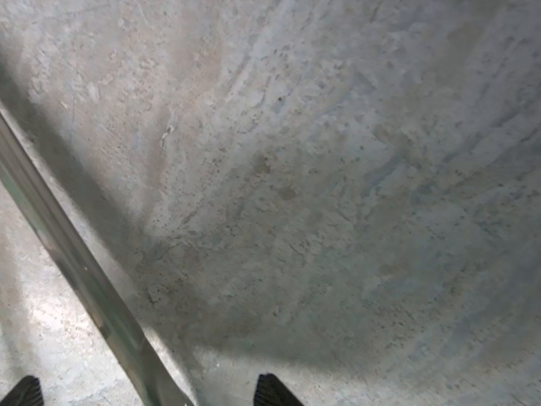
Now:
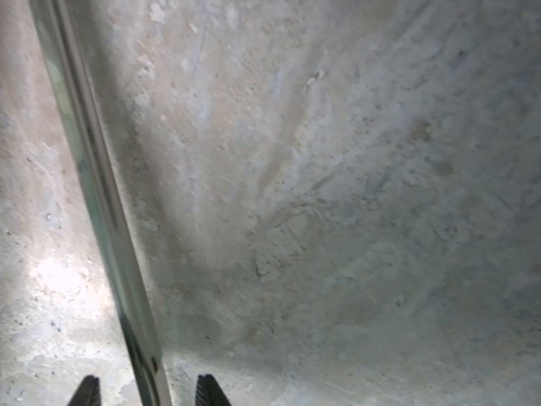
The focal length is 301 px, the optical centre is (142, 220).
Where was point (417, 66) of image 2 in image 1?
[248, 113]
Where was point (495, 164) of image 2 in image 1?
[329, 184]
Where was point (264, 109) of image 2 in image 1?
[132, 162]
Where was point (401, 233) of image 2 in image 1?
[264, 252]
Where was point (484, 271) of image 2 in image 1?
[341, 276]
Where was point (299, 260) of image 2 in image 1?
[183, 284]
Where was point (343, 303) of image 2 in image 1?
[227, 318]
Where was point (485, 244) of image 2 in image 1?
[337, 252]
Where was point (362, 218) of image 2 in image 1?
[228, 243]
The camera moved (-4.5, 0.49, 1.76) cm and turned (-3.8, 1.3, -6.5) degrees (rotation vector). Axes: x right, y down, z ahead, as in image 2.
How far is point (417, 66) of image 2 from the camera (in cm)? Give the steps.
In image 1: (248, 113)
Lens distortion: small, but non-square pixels can throw off triangulation
Estimated depth ~ 9.5 cm
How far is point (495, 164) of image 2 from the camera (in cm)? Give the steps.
In image 1: (329, 184)
Lens distortion: small
With the camera's turn undone = (329, 184) rotated by (3.8, -1.3, 6.5) degrees = (325, 185)
Disparity in x = 325 - 495 = -170 px
Pixels from centre = 325 - 142 = 183 px
Depth = (focal length * move right - pixels from centre * move ahead) / disparity = (301 * (-4.5) - 183 * 1.76) / (-170) = (-1354.5 - 322.08) / (-170) = -1676.58 / (-170) = 9.9 cm
